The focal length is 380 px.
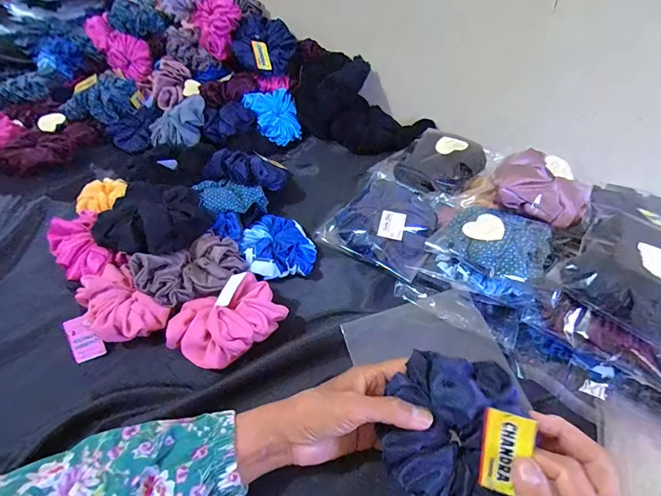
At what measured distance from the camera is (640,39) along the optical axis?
527 mm

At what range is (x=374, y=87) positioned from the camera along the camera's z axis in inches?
28.83

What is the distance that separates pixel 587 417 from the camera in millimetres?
363

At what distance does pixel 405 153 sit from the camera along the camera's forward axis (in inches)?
23.48

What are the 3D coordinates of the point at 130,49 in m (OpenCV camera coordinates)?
(-0.454, -0.450, 0.852)

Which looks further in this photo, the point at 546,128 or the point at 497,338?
the point at 546,128

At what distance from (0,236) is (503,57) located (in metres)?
0.833

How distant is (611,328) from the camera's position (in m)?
0.374

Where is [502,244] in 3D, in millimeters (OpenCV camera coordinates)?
(193, -4, 421)

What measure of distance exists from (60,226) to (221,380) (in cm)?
32.1

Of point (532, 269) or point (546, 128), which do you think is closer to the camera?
point (532, 269)

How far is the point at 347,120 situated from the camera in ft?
2.425

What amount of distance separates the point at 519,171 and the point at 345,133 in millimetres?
362

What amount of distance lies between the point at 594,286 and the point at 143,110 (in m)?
0.823

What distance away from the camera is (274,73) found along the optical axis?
769 millimetres

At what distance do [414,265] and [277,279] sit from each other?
17.5 centimetres

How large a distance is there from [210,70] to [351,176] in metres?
0.391

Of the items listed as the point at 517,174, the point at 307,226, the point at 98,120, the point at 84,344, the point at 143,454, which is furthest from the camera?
the point at 98,120

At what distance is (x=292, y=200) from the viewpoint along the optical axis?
2.067 ft

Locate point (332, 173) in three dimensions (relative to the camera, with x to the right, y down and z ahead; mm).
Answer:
(3, -136, 685)

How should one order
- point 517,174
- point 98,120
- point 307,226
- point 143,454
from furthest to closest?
point 98,120 → point 307,226 → point 517,174 → point 143,454

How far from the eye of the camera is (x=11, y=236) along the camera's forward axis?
549 mm

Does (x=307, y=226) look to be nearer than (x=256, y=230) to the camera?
No
